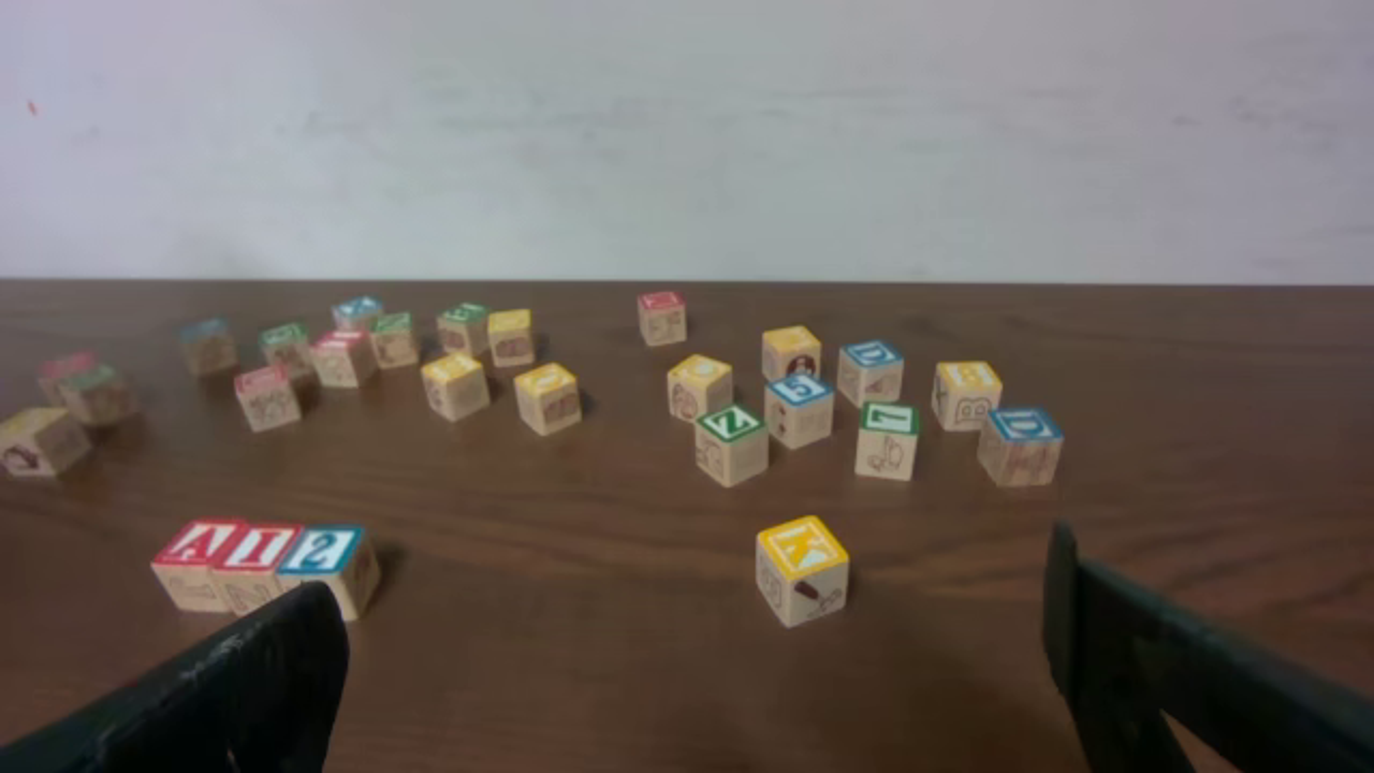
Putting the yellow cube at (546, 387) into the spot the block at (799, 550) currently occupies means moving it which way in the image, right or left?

right

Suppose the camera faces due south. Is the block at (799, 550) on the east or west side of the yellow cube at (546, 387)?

west

